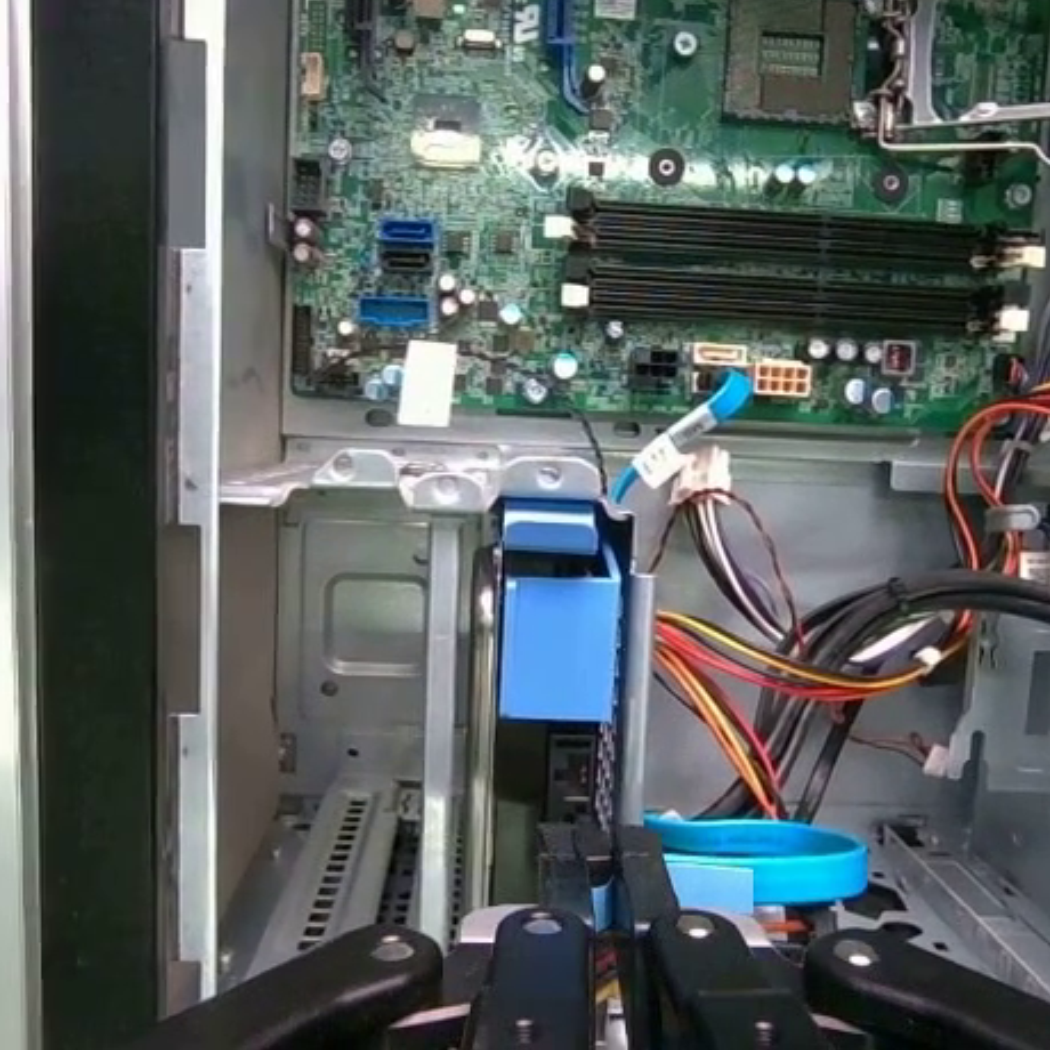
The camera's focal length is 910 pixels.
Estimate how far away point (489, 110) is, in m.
0.286
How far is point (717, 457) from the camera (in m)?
0.303
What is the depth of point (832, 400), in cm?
30.1
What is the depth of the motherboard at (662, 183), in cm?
29.4
